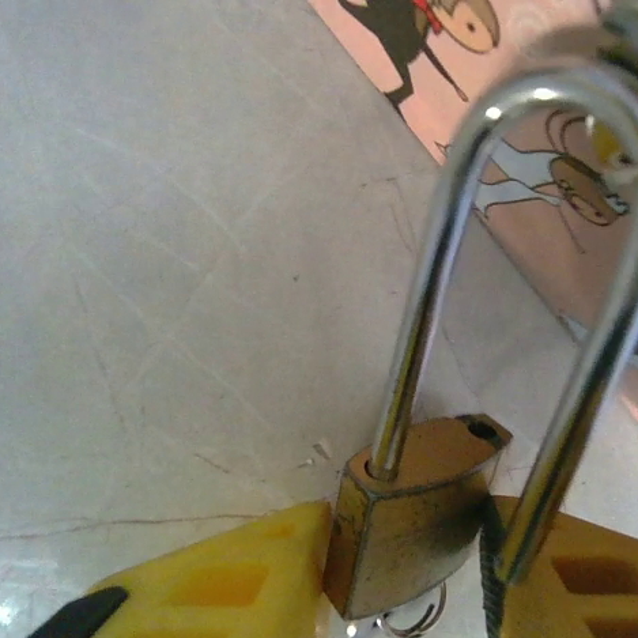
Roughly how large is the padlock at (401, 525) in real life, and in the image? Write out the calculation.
Real span ≈ 3.4 cm
Edges: (370, 616), (440, 417)
Span in pixels = √((440 - 370)² + (616 - 417)²) = 211 px
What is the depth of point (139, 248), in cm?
8.0
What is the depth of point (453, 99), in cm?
7.4
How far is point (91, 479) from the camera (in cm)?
8.2
